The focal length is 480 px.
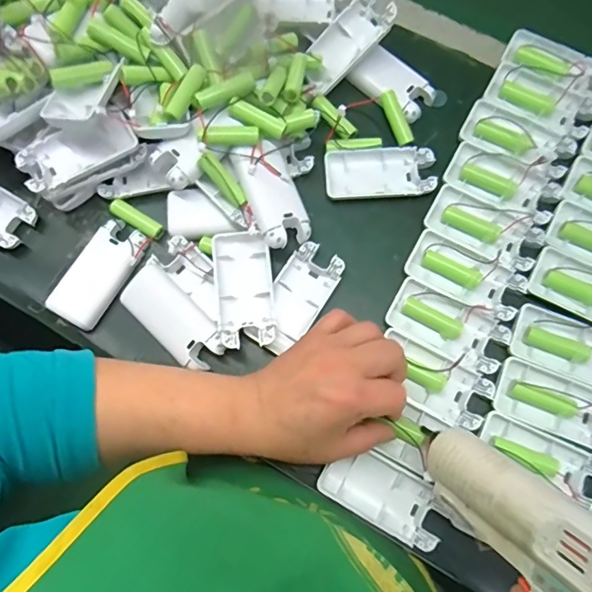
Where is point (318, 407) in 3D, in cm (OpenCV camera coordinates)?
(1.5, 7.3, 31.5)

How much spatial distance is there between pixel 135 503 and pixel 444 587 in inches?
12.46

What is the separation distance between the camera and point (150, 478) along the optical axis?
0.875ft

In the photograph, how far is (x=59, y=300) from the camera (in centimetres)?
40.2

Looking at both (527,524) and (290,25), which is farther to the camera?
(290,25)

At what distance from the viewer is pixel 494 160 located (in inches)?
16.62

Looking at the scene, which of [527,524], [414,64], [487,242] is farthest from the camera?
[414,64]

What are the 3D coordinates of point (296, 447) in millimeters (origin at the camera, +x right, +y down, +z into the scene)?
(0, 101, 321)

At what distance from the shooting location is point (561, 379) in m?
0.38

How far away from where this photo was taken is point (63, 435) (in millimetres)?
313

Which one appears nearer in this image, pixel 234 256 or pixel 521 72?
pixel 234 256

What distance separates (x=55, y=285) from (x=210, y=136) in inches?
7.15

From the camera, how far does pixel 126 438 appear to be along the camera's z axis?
12.46 inches

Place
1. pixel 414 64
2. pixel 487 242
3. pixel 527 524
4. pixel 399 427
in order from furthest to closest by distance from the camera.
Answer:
pixel 414 64, pixel 487 242, pixel 399 427, pixel 527 524

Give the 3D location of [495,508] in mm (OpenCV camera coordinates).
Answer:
(115, 122, 277)

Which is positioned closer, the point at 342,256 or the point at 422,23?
the point at 342,256

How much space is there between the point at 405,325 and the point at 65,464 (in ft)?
0.87

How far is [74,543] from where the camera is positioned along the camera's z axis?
0.732ft

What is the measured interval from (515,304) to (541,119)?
6.76 inches

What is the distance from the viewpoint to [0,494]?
294 millimetres

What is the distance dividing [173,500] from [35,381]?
130mm

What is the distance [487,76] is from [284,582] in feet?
1.44

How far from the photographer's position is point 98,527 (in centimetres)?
23.2
